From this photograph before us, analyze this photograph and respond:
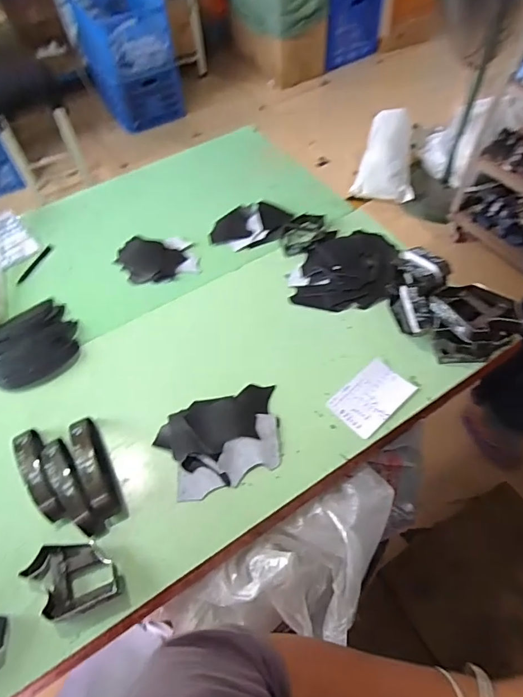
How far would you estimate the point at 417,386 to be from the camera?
861 mm

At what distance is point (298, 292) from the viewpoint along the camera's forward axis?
1.001m

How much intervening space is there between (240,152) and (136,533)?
108.2cm

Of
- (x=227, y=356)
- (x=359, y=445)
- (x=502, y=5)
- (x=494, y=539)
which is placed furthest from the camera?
(x=502, y=5)

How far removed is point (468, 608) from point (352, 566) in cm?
67.4

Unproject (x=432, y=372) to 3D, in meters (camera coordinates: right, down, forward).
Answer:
(0.351, 0.049, 0.893)

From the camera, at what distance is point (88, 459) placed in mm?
737

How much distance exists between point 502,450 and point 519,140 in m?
1.146

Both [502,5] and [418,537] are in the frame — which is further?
[502,5]

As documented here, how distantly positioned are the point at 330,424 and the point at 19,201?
1.996m

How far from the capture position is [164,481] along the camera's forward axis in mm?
777

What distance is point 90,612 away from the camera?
66.9 centimetres

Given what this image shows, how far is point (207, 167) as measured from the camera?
1.329 meters

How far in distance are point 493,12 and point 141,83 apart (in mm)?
1730

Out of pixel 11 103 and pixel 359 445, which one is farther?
pixel 11 103

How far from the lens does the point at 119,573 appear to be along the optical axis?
0.693 m

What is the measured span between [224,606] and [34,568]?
302mm

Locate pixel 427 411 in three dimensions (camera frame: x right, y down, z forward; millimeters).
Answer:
(319, 121, 831)

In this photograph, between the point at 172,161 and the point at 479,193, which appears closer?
the point at 172,161

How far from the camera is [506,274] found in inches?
78.13

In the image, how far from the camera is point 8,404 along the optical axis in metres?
0.859

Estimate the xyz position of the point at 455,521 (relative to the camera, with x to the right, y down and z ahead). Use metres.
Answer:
(0.579, 0.518, 1.291)

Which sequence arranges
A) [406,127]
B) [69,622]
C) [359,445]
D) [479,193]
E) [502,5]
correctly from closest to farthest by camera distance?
[69,622] < [359,445] < [502,5] < [479,193] < [406,127]
